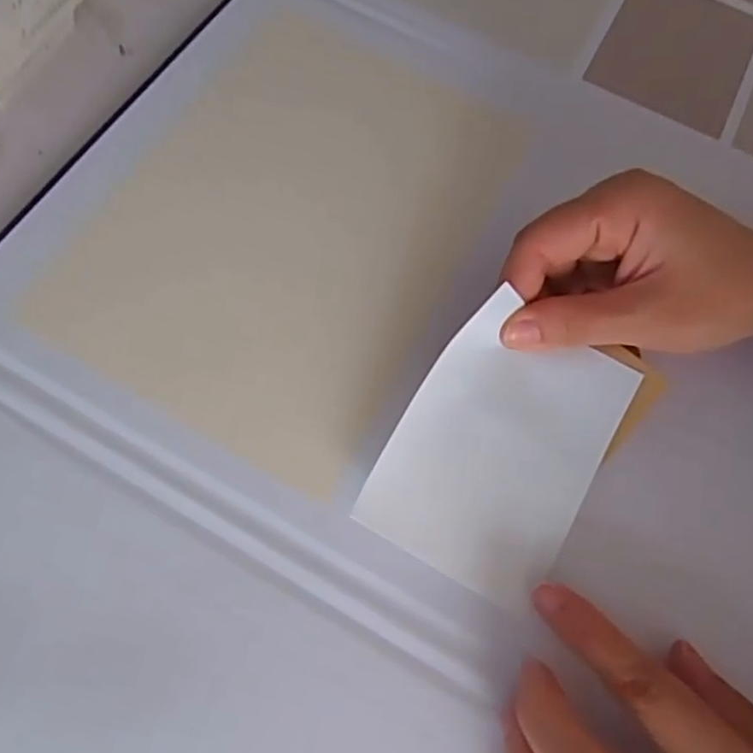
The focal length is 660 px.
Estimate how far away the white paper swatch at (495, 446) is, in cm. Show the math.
Edges: (593, 348), (458, 583)
Real size ≈ 10.7 cm
Size in pixels = √((593 - 458)² + (583 - 348)²) = 271 px
Distance = focal length × real size / size in pixels = 660 × 10.7 / 271 = 26.1 cm
